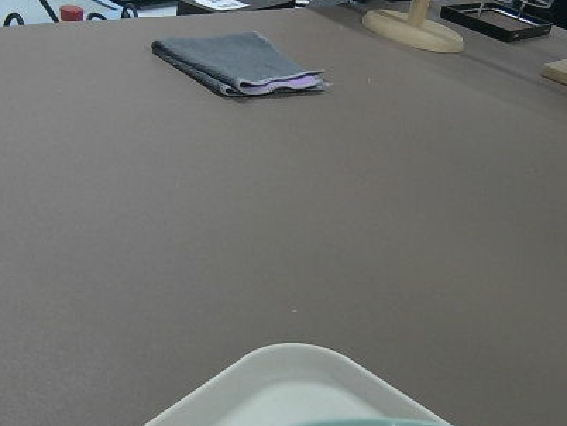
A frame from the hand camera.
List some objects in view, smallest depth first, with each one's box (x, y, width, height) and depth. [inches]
gray cloth: [152, 31, 174, 66]; 24.2 in
black glass holder: [440, 0, 113, 42]; 45.0 in

